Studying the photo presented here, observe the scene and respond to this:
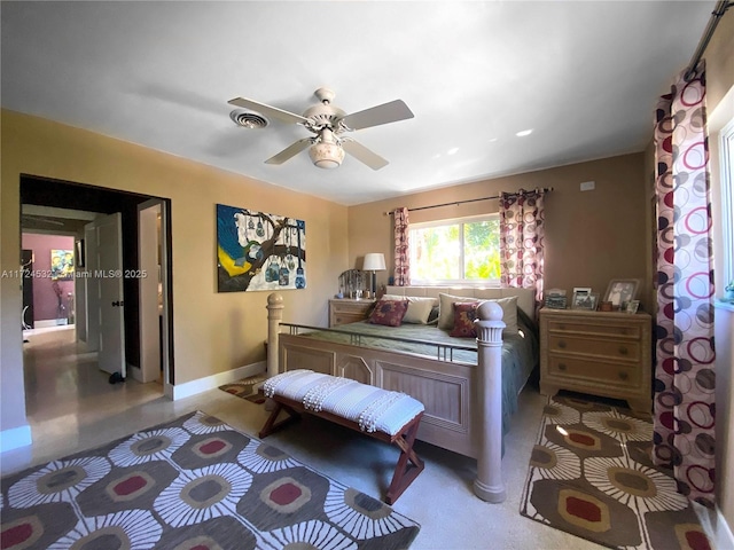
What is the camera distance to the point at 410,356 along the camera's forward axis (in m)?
1.96

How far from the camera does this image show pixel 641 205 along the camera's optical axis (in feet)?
9.84

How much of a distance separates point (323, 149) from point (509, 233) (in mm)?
2631

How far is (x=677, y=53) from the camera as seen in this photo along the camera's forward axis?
167cm

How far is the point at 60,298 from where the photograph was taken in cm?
734

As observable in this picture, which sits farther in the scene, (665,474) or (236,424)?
(236,424)

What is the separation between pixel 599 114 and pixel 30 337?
986 centimetres

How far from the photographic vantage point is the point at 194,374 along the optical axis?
3195mm

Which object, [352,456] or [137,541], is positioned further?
[352,456]

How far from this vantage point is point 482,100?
2113 mm

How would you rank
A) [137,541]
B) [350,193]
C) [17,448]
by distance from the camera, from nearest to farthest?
[137,541]
[17,448]
[350,193]

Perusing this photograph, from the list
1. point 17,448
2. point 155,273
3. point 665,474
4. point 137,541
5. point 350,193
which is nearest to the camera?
point 137,541

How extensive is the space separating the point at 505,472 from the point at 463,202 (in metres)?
3.16

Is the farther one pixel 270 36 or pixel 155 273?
pixel 155 273

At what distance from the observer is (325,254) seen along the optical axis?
4.85 metres

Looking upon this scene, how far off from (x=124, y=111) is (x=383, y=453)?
3135 mm

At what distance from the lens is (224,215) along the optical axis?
3441 millimetres

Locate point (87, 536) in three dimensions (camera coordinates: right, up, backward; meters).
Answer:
(-1.33, -1.25, -1.40)

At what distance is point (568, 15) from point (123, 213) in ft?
16.0

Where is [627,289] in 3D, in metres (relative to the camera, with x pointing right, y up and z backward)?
(2.62, -0.14, -2.95)

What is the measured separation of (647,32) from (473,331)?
226cm

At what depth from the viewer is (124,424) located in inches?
98.1

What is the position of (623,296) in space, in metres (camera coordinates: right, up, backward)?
(2.57, -0.21, -2.95)
